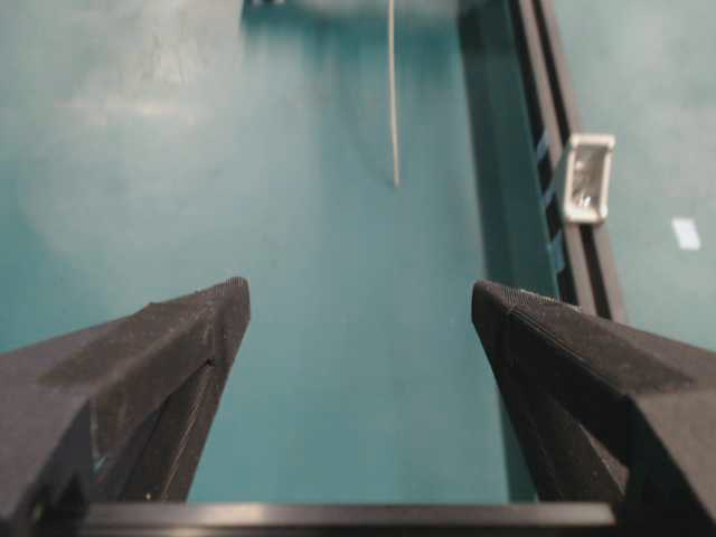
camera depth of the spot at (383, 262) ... 33.9 centimetres
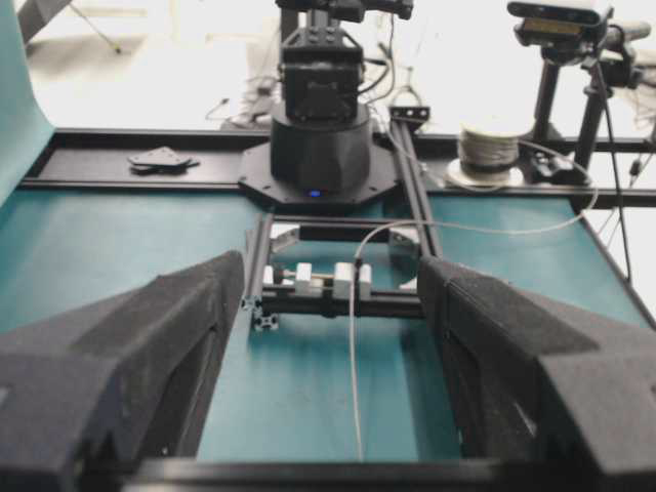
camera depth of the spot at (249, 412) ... 50.0 centimetres
